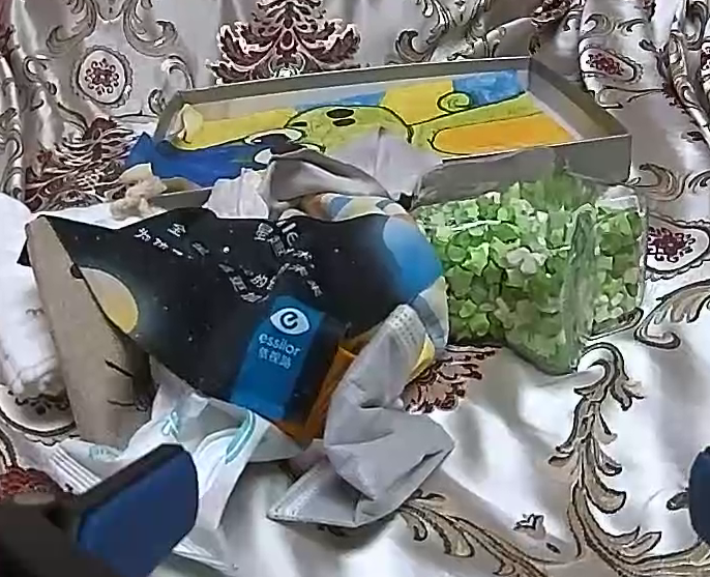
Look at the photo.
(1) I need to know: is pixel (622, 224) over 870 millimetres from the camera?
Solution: No
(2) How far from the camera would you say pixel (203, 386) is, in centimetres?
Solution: About 26.5 centimetres
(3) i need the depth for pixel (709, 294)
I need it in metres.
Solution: About 0.382 metres
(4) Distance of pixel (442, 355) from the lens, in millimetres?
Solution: About 395 millimetres
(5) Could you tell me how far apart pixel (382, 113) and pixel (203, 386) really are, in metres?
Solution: About 0.465 metres
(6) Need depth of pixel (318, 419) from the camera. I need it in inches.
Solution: About 10.9 inches
